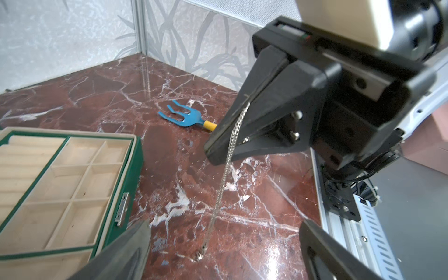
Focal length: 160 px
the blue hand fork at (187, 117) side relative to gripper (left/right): Left.
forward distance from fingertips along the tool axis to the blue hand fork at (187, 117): 32.8 cm.
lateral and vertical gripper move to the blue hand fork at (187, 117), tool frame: 9.4 cm left, 4.9 cm down.
